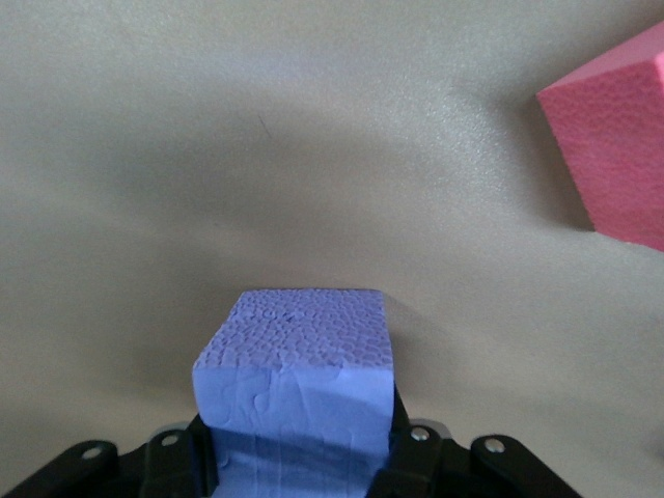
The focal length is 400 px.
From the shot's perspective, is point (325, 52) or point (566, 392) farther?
point (566, 392)

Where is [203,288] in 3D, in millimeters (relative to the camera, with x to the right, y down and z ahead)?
(-55, 16, 169)

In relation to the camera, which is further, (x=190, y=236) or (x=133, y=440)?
(x=133, y=440)

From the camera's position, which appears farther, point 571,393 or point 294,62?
point 571,393

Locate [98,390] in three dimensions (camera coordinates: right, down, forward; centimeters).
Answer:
(-11.1, 6.6, 18.7)

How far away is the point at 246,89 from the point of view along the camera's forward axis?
0.15 m

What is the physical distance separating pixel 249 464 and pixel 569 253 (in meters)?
0.14

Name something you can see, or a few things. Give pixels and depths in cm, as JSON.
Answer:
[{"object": "purple cube", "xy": [296, 375], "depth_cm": 10.8}]

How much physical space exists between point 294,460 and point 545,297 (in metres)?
0.11

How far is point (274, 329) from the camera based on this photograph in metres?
0.13

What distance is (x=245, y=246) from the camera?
6.41 inches

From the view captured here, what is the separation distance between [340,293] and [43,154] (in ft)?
0.43

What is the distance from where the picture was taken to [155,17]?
0.469 ft

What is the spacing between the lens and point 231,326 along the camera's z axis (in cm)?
13.3

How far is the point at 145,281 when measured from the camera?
170 mm

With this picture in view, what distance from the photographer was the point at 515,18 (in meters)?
0.14

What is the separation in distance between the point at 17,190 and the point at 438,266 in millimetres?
175

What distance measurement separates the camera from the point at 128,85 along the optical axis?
0.492 feet
